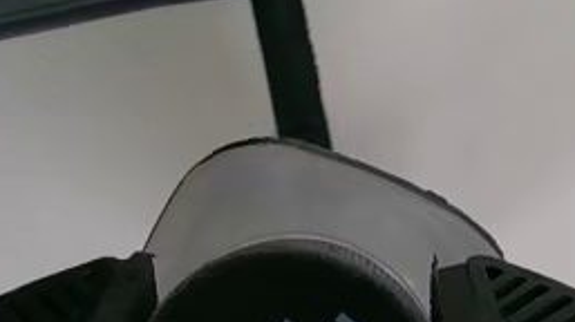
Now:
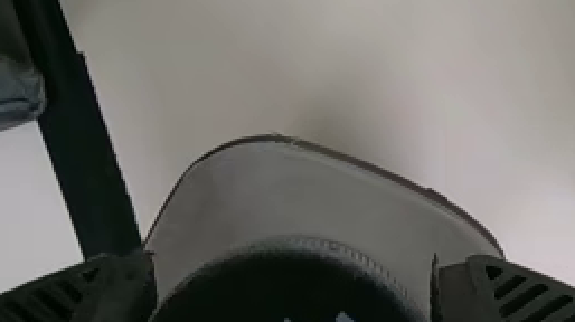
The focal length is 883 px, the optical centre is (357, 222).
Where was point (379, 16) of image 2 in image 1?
out of view
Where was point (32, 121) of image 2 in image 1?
out of view
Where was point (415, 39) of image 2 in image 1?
out of view
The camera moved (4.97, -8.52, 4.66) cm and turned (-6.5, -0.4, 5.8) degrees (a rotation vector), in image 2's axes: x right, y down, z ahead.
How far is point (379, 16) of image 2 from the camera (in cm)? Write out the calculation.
In image 1: out of view, so can't triangulate
Depth ~ 27.1 cm
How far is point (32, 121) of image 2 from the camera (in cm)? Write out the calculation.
In image 1: out of view, so can't triangulate
Depth ~ 27.0 cm
